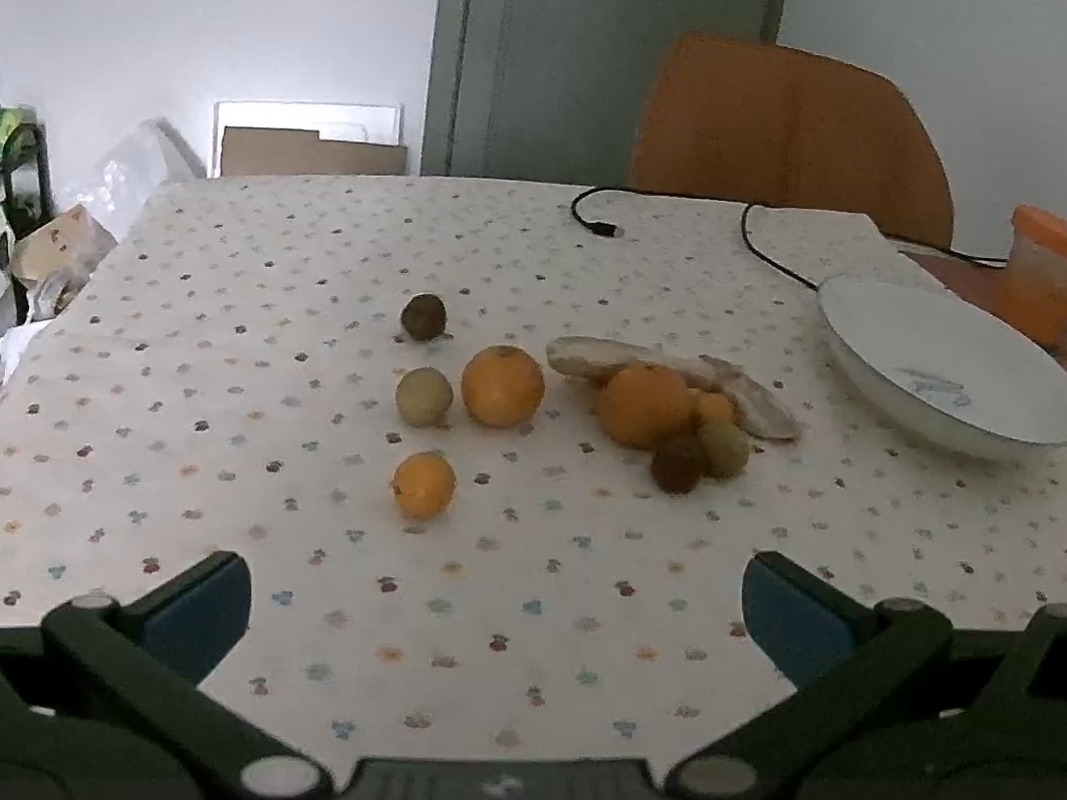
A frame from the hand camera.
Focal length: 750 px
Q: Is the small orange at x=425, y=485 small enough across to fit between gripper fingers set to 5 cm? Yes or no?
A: yes
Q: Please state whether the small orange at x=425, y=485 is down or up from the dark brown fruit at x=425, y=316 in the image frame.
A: down
